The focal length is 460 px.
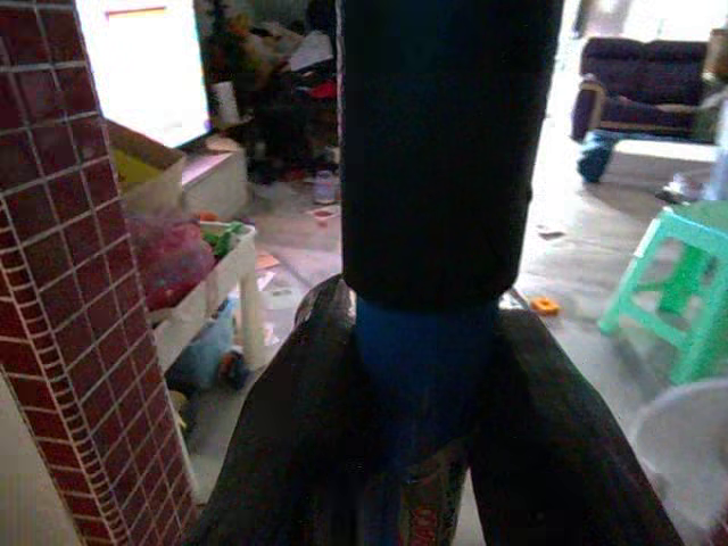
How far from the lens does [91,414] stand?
0.541 metres

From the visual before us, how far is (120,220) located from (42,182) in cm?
12.2

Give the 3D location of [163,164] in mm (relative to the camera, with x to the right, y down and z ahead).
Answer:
(-447, -231, 1038)

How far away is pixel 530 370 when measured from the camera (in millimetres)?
64

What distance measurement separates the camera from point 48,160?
44.9cm

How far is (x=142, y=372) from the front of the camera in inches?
25.19

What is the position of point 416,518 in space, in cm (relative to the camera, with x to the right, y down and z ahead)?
(0.9, 4.2, 7.7)

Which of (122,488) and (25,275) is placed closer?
(25,275)

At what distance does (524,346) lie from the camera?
0.069 m

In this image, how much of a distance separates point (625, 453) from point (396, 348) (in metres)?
0.033

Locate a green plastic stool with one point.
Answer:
[670,273]

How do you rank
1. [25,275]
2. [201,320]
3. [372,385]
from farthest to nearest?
[201,320] → [25,275] → [372,385]

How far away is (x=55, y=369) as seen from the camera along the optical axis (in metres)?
0.484

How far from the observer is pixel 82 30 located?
48.5 cm

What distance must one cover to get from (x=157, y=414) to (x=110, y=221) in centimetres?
31.1

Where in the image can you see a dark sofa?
[643, 75]

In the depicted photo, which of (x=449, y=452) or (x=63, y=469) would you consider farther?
(x=63, y=469)

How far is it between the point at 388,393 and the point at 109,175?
22.50 inches

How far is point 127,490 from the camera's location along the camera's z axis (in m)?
0.629
